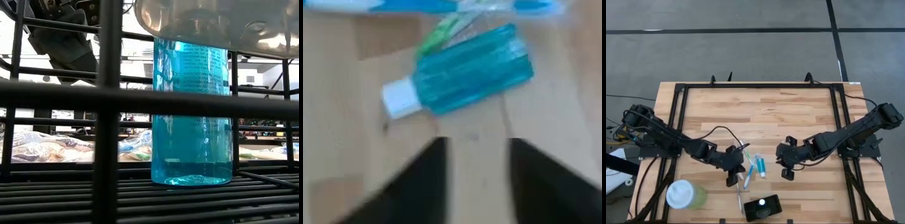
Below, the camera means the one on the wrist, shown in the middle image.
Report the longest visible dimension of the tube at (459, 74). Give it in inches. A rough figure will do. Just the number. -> 4
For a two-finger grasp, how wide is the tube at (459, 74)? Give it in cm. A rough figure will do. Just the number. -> 4
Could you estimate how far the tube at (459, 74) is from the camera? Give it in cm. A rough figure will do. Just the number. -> 23
